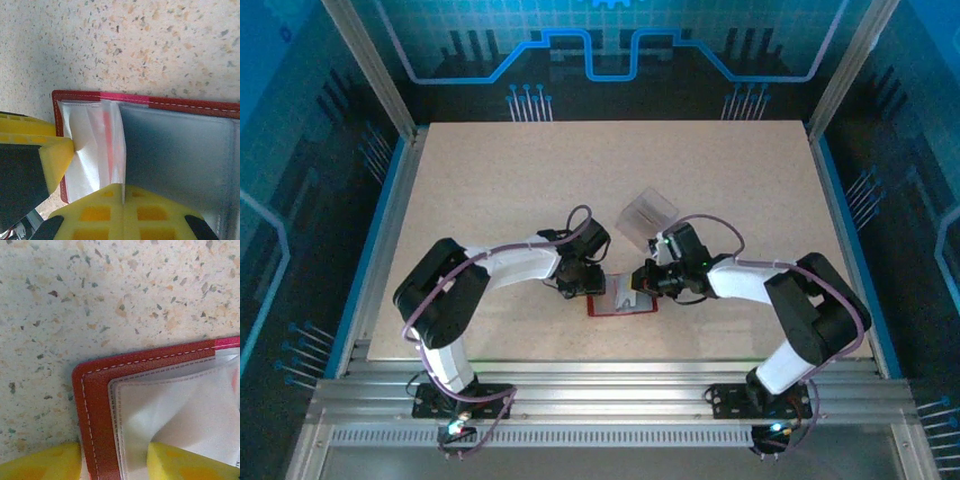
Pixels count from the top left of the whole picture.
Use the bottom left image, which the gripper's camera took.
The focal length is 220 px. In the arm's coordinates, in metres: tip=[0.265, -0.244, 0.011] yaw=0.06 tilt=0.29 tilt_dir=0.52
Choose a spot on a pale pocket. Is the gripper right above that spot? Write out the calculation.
Pale pocket: pixel (178, 407)
Going straight down, the gripper lands at: (113, 452)
Offset right in the image ≈ 0.025 m
Offset up in the image ≈ 0.021 m
Image right, in the arm's axes = (cos(yaw), sin(yaw)) = (cos(0.06), sin(0.06)) = (0.998, 0.060)
Image up, in the arm's axes = (-sin(yaw), cos(yaw)) = (-0.060, 0.998)
Move = offset right * image right + offset up * image up = 0.025 * (0.998, 0.060) + 0.021 * (-0.060, 0.998) = (0.024, 0.022) m
Target = tip + move = (0.265, -0.244) + (0.024, 0.022) = (0.289, -0.222) m
Distance to move = sqrt(0.024^2 + 0.022^2) = 0.033 m
Lined up (within 0.02 m)? 0.033 >= 0.02, so no
